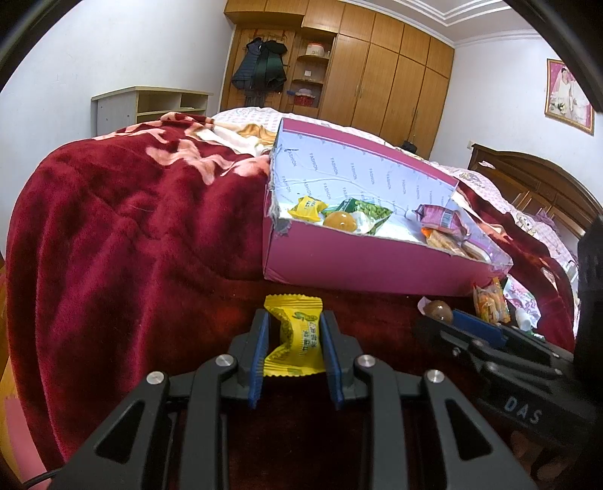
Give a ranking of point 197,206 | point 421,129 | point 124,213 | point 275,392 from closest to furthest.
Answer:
point 275,392, point 124,213, point 197,206, point 421,129

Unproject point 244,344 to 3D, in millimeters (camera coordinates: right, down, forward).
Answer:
(-19, 35, 89)

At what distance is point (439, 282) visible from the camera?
16.2 centimetres

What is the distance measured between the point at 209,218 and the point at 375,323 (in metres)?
0.155

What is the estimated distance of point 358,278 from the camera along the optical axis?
0.152 metres

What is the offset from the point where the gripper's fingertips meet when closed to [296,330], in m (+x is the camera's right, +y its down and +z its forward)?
(0.002, 0.000, -0.024)

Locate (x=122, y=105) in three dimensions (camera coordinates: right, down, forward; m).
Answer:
(-0.956, -0.862, 0.823)

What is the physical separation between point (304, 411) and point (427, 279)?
0.433ft

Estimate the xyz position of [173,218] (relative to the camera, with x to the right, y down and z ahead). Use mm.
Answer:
(-91, -30, 159)

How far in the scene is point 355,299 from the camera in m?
0.150

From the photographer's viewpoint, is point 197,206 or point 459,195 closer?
point 197,206

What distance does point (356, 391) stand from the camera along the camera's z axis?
0.068 m

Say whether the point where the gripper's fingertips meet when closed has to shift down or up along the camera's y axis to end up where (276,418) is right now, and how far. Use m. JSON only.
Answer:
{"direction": "down", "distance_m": 0.040}

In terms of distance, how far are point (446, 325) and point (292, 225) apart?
0.357 feet

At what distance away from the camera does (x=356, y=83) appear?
212.0cm

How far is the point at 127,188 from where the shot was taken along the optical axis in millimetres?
193

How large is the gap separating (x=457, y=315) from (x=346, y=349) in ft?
0.408

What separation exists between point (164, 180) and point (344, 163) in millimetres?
219

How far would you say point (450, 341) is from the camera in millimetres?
100

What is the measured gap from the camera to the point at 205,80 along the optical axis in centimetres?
205.5

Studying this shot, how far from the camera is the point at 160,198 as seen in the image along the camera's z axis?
20.5 cm

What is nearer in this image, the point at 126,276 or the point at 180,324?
the point at 180,324

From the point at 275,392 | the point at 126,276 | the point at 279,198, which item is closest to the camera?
the point at 275,392

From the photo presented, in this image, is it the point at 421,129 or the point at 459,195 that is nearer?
the point at 459,195

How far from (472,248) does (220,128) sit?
2.008 feet

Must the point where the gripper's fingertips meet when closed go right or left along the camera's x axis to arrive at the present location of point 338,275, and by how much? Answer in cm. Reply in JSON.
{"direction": "right", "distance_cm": 3.1}

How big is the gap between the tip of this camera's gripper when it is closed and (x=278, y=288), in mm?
24
